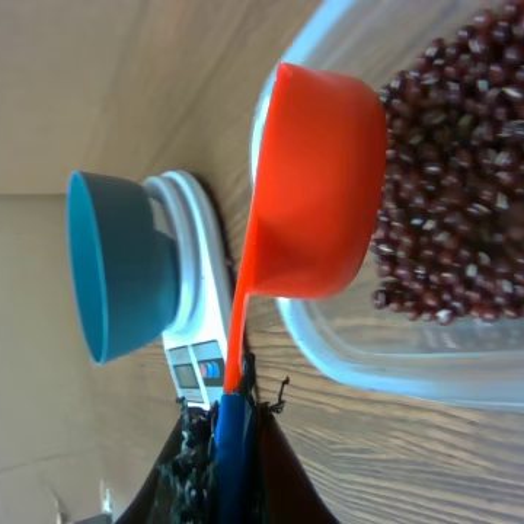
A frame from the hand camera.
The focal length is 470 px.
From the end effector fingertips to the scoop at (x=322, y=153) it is 64 mm.
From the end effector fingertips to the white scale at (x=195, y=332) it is 320 mm.
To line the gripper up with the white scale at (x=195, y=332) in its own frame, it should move 42 mm left and 157 mm down.
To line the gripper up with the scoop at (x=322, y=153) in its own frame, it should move 18 mm right and 48 mm up.
